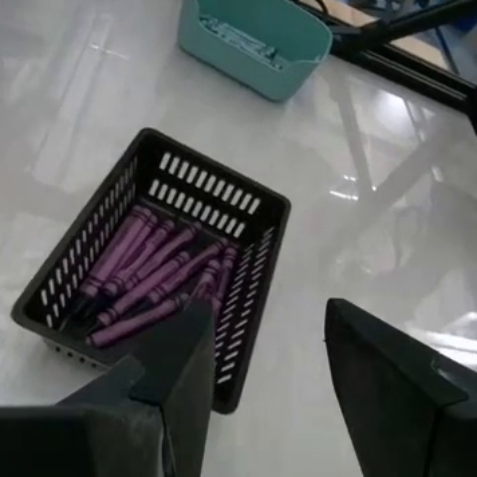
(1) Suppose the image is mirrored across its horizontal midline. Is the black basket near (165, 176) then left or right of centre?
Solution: left
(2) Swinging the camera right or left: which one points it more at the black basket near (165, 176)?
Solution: left
